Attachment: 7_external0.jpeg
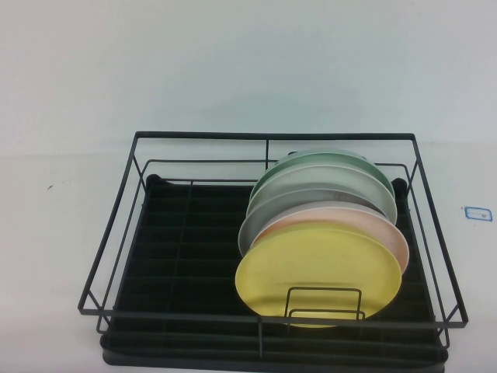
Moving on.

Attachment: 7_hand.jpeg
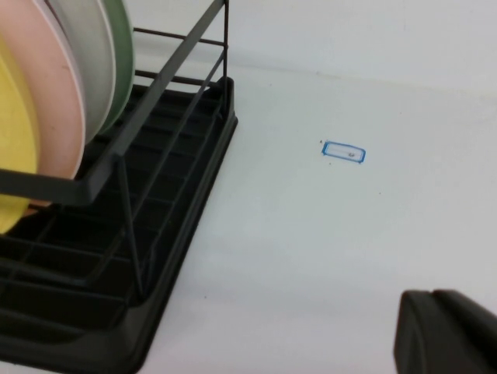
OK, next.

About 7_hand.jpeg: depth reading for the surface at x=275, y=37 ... 0.548 m
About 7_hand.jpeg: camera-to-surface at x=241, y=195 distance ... 0.390 m
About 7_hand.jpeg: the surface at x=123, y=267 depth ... 0.301 m
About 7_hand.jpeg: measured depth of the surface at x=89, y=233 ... 0.322 m
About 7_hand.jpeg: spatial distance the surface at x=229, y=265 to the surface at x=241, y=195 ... 0.075 m
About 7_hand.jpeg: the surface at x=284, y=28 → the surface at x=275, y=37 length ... 0.013 m
